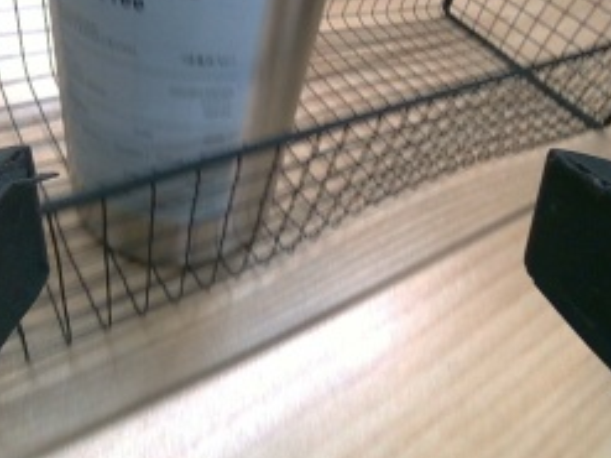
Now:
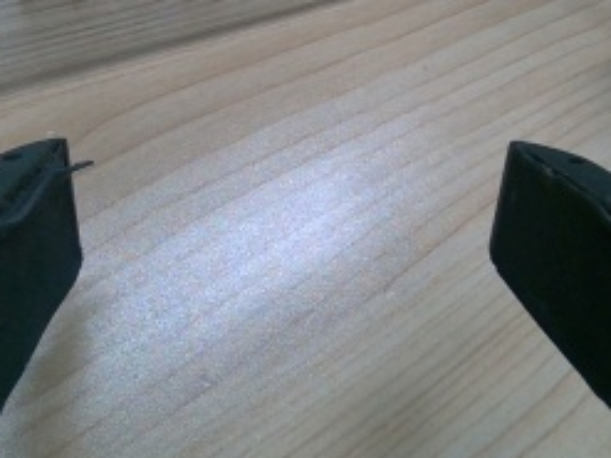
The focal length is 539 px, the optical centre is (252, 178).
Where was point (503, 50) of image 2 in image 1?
[519, 335]
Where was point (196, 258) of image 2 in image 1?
out of view
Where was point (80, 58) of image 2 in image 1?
[152, 389]
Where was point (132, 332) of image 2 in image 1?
out of view
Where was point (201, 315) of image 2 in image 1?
out of view
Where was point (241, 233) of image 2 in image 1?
out of view
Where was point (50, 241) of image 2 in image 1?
on the gripper
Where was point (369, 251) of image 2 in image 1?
out of view
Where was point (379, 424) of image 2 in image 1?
out of view
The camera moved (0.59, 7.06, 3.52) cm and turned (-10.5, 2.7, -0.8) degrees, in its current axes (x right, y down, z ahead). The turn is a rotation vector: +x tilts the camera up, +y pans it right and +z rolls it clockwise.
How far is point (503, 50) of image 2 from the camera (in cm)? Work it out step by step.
Match in image 1: (519, 335)
Lens distortion: small
Corrected for the turn = (519, 335) rotated by (10.5, -2.7, 0.8) degrees = (478, 233)
Disparity in y = 233 - 50 = 183 px
Pixels from centre = 233 - 178 = 55 px
Depth = (focal length * move down - pixels from centre * move ahead) / disparity = (539 * 7.06 - 55 * 3.52) / 183 = (3805.34 - 193.6) / 183 = 3611.74 / 183 = 19.7 cm
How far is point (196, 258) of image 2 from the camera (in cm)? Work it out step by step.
Match in image 1: out of view, so can't triangulate
Depth by eye ≈ 12.6 cm
